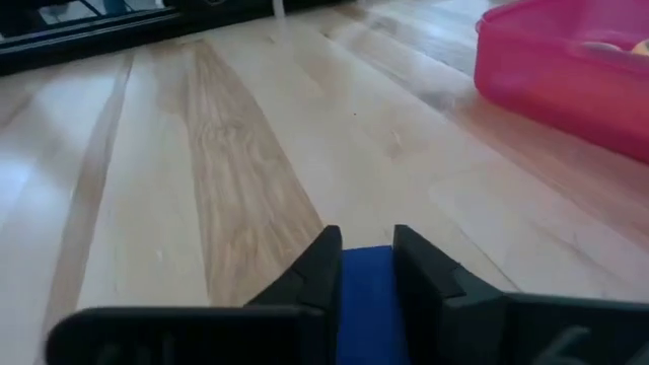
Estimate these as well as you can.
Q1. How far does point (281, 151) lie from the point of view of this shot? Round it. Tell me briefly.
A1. Looks like 0.22 metres.

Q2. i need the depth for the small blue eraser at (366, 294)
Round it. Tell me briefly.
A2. Maybe 0.09 metres.

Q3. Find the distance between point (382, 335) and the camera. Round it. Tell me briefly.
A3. 0.09 metres or so.

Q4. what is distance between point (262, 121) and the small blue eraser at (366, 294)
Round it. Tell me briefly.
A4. About 0.18 metres apart.

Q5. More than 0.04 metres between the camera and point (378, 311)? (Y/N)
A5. Y

